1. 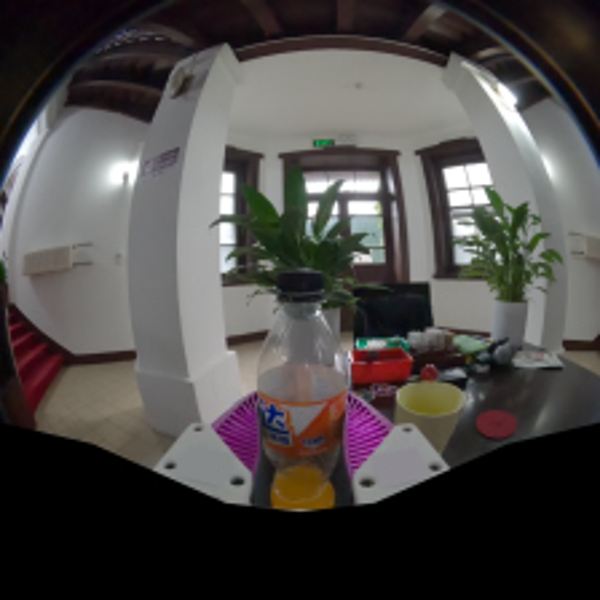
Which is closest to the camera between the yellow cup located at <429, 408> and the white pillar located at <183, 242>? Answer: The yellow cup
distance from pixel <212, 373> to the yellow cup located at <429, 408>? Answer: 1.32 meters
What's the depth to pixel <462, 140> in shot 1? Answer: 2.30 meters
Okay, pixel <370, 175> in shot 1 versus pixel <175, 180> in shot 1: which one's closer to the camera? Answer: Pixel <175, 180> in shot 1
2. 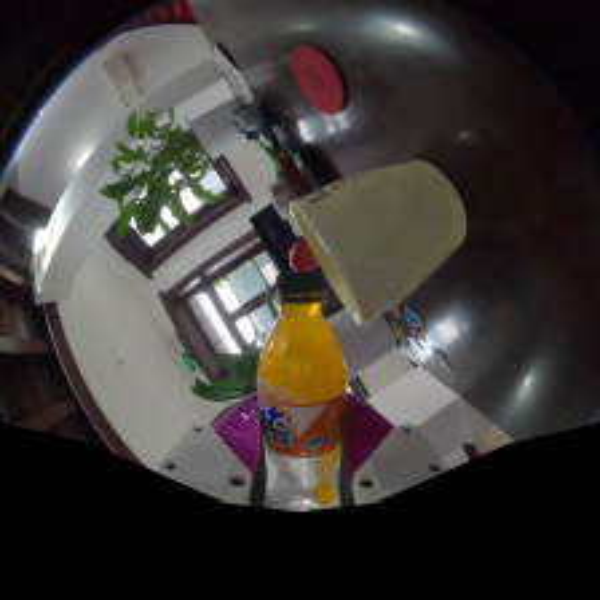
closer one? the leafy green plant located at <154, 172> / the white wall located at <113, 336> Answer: The leafy green plant
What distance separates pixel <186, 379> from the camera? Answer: 3.57 meters
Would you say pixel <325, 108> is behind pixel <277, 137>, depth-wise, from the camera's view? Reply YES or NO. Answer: NO
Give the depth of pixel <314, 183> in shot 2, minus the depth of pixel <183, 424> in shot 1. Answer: -0.77 meters
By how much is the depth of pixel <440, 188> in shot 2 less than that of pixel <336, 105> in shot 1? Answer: 2.28 meters
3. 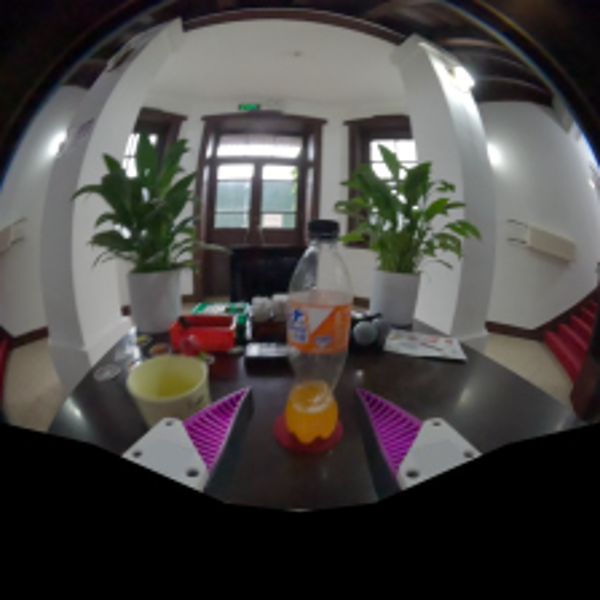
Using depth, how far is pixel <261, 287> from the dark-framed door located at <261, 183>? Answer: 3.24 meters
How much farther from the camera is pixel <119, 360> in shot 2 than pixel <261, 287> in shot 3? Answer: 1.12 meters
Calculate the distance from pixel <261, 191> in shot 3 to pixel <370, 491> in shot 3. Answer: 4.15 meters
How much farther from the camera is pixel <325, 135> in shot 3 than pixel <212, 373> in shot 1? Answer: 1.82 meters
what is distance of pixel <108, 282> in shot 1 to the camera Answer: 2.25 meters
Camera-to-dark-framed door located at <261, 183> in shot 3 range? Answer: 3.66 meters
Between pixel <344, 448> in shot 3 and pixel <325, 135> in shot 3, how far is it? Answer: 4.10 meters
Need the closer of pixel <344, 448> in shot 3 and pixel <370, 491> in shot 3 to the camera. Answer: Pixel <370, 491> in shot 3
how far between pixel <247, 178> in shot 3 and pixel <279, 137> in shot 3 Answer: 0.96 meters
